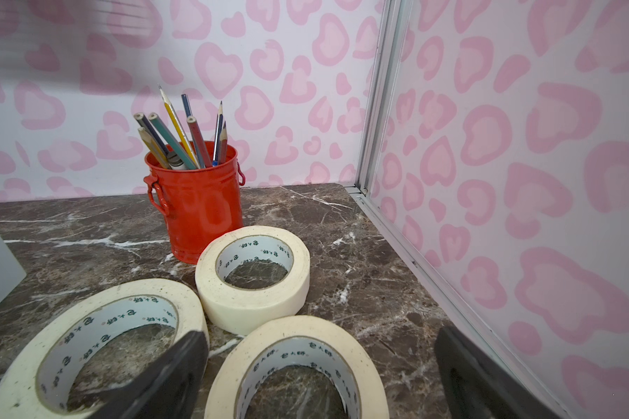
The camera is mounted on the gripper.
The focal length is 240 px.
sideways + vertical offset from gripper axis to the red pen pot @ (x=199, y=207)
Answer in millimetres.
You'd move 127 millimetres to the left and 21 millimetres down.

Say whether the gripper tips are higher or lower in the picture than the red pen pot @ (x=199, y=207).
The gripper tips are lower in the picture.

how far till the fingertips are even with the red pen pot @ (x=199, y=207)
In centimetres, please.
16.2 centimetres along the approach axis.

